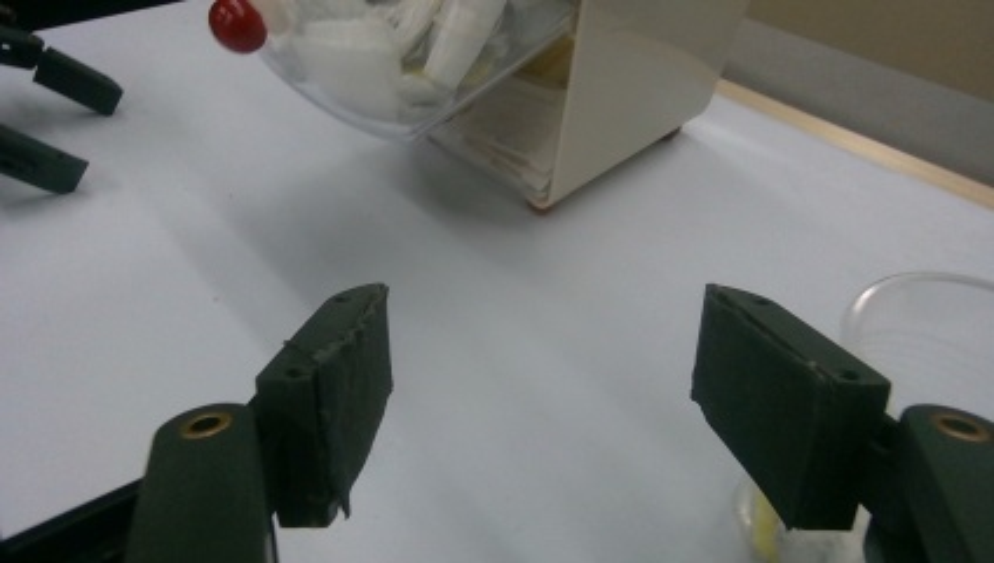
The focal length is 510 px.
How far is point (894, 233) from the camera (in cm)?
29.0
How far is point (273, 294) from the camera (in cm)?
23.4
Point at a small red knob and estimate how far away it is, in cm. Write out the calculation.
Location: (240, 38)
Opposite edges: (212, 26), (263, 26)
Size in the image = 263 - 212 = 51 px
Physical size ≈ 1.6 cm
Depth = focal length * physical size / size in the image = 510 * 1.6 / 51 = 16.0 cm
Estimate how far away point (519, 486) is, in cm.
18.3
